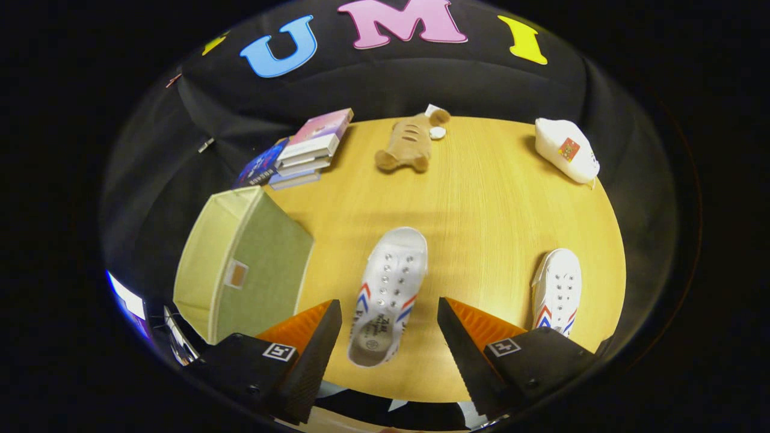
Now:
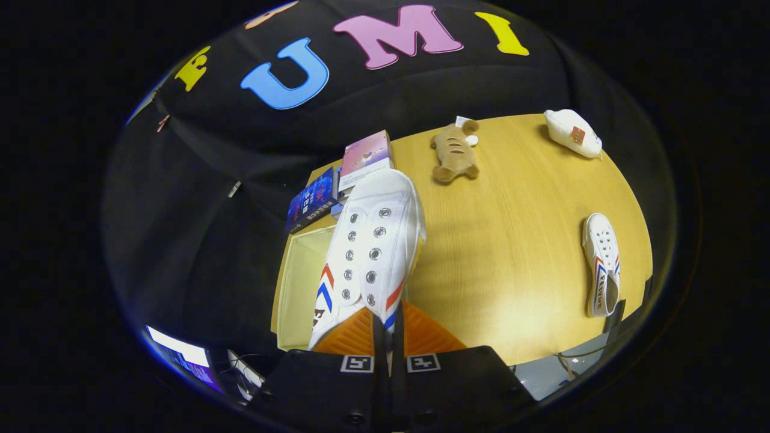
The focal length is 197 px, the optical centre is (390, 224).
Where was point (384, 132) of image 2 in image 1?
[348, 110]
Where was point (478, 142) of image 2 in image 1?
[444, 136]
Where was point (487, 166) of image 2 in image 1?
[443, 163]
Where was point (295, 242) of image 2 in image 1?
[214, 201]
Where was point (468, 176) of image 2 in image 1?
[415, 169]
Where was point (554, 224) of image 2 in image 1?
[503, 246]
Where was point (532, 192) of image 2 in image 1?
[486, 202]
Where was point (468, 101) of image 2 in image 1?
[456, 96]
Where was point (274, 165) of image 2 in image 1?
[247, 129]
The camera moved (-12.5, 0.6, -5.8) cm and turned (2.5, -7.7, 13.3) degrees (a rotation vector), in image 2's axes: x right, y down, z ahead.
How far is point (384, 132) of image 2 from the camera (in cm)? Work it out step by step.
In image 1: (348, 110)
Lens distortion: too large to triangulate
Depth ≈ 60.6 cm
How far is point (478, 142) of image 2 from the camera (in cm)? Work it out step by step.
In image 1: (444, 136)
Lens distortion: too large to triangulate
Depth ≈ 53.4 cm
